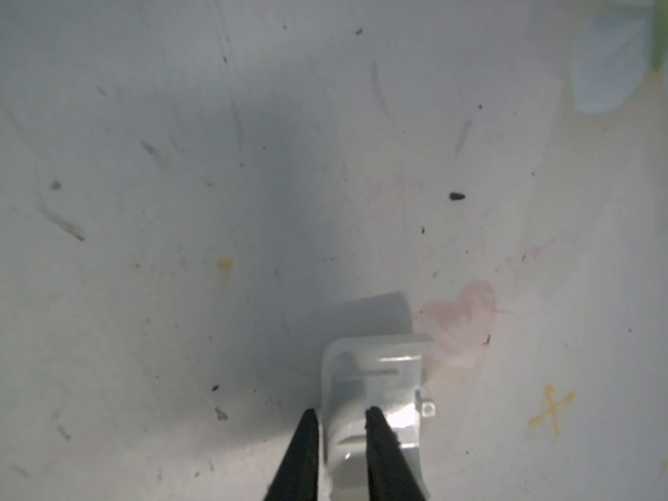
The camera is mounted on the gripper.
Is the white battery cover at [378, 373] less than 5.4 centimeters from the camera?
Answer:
no
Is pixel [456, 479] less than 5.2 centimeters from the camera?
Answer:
no
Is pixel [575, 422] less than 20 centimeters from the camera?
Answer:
yes
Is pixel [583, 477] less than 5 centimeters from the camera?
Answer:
no
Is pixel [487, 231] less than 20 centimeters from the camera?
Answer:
yes
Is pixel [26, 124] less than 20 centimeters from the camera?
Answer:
yes
